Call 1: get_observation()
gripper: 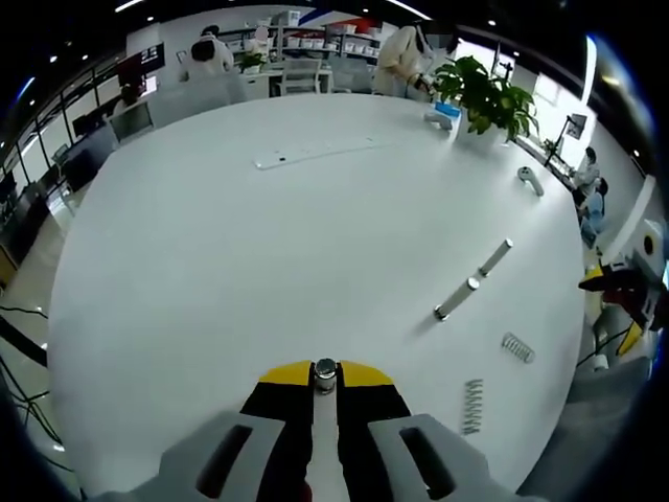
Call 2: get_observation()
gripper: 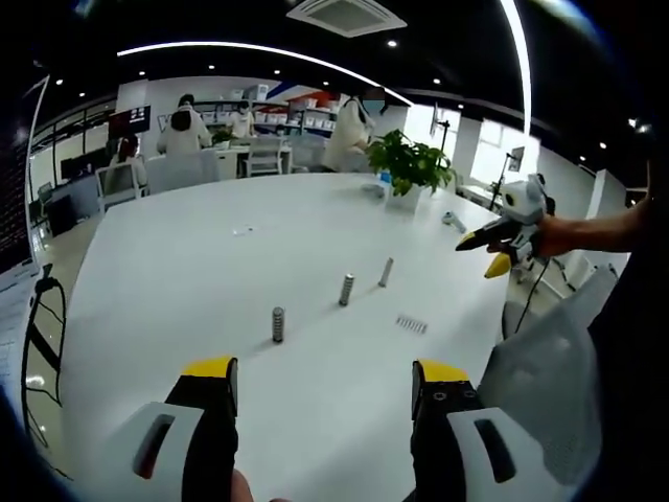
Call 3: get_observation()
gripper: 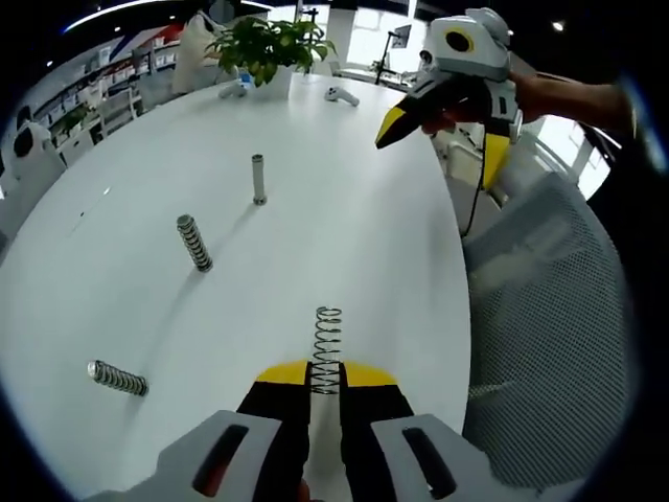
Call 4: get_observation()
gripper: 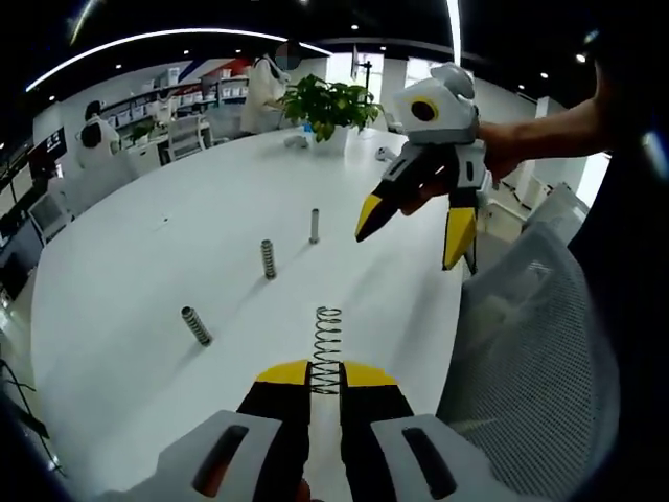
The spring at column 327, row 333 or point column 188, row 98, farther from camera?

point column 188, row 98

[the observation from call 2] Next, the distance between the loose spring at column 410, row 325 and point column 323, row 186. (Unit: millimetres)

868 millimetres

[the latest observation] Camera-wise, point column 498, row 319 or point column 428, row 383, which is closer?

point column 428, row 383

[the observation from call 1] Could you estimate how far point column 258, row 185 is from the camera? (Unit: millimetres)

296 millimetres

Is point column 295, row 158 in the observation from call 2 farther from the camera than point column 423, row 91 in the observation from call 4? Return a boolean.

true

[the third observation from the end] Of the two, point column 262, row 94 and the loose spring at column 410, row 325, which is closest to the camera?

the loose spring at column 410, row 325

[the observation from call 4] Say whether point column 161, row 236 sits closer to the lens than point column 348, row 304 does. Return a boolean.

false

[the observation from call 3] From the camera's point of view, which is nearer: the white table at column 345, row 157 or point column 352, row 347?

point column 352, row 347

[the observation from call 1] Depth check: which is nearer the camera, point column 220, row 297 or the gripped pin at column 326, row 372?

the gripped pin at column 326, row 372

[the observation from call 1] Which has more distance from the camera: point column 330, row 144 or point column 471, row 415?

point column 330, row 144

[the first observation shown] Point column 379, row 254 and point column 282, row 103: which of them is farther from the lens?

point column 282, row 103

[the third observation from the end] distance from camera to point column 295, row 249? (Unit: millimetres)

489 millimetres

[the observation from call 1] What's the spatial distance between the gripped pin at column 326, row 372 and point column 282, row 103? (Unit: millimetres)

853 millimetres

